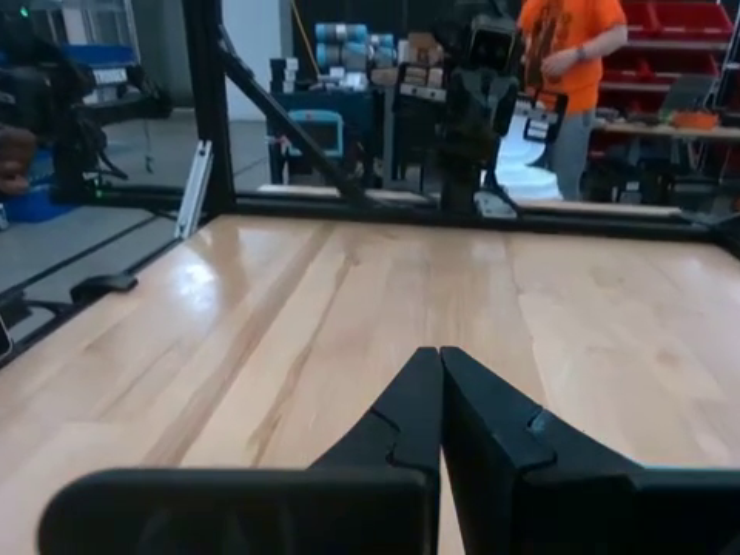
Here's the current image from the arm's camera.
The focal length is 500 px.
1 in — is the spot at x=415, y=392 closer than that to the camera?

No.

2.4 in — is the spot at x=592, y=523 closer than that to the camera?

Yes.

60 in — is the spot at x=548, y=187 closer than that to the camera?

No.

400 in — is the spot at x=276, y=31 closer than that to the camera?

Yes.

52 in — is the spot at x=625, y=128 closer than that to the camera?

No.

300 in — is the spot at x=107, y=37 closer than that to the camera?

Yes.

